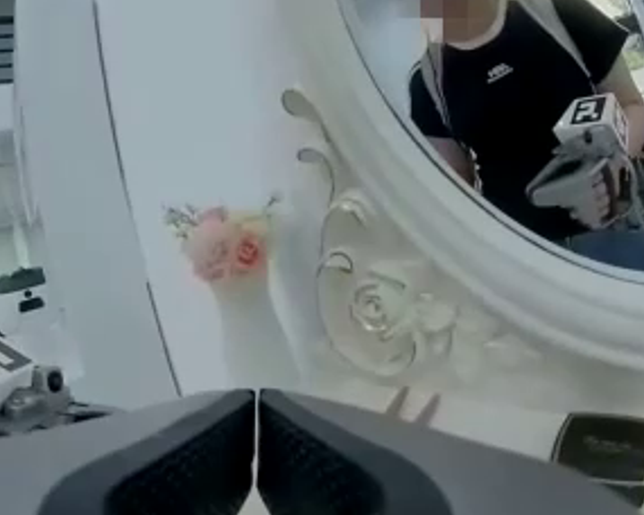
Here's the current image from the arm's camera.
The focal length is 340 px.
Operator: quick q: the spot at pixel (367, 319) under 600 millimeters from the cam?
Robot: Yes.
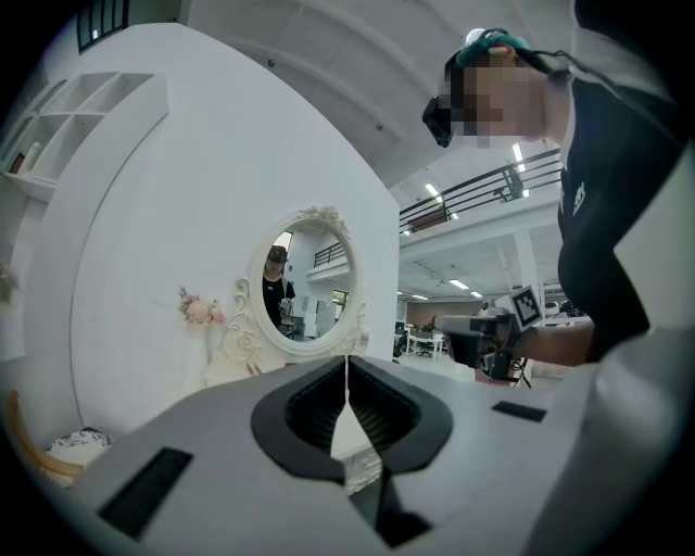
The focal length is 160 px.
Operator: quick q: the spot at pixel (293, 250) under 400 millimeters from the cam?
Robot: No.
